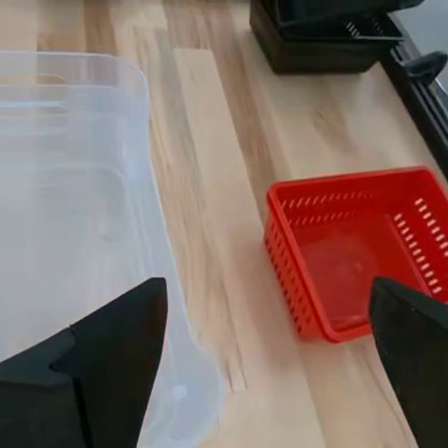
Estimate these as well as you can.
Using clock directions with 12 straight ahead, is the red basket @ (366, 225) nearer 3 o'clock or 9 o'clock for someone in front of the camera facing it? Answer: 9 o'clock
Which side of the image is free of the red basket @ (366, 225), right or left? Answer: Left
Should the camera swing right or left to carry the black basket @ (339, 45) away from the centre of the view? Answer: Left
